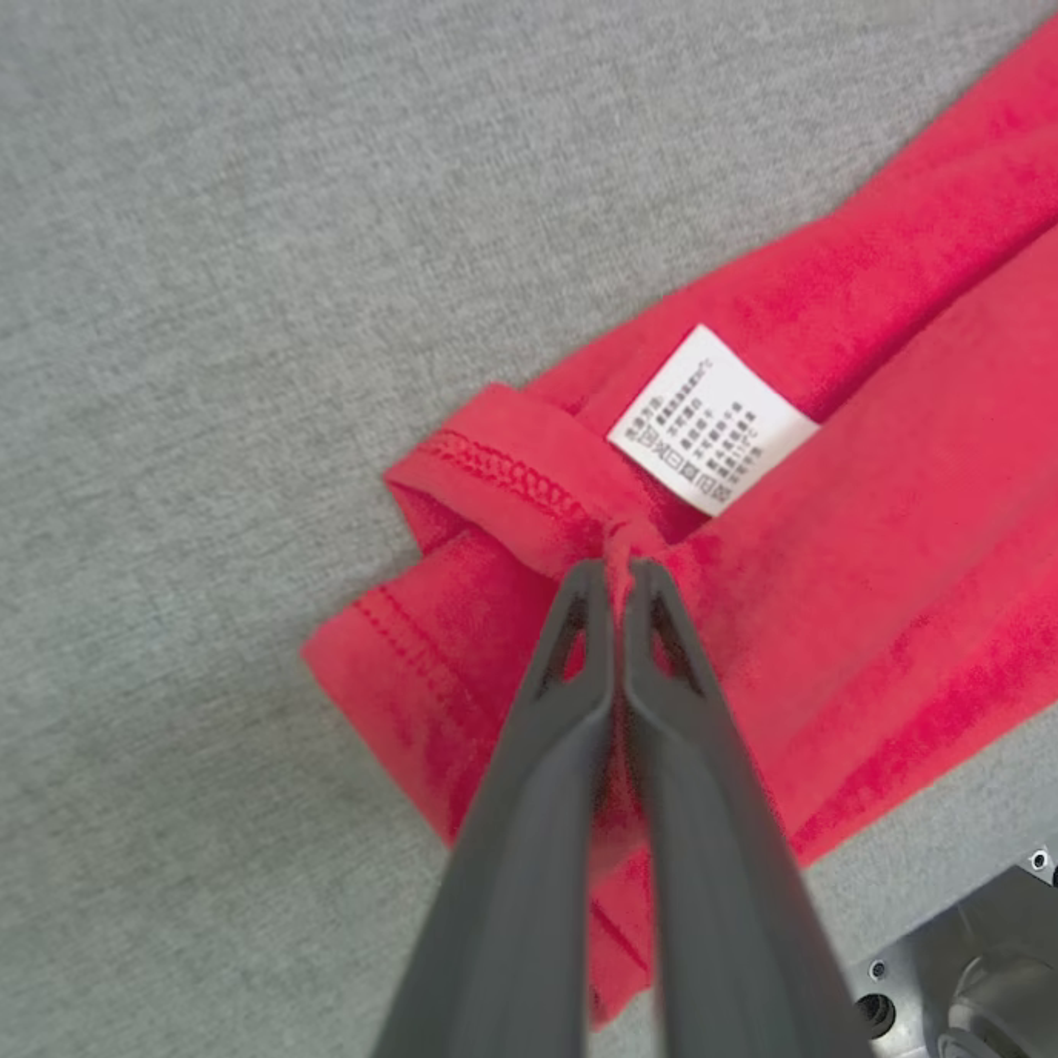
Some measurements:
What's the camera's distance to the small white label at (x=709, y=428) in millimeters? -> It's roughly 144mm from the lens.
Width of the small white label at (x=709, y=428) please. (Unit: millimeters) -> Somewhere near 28mm.
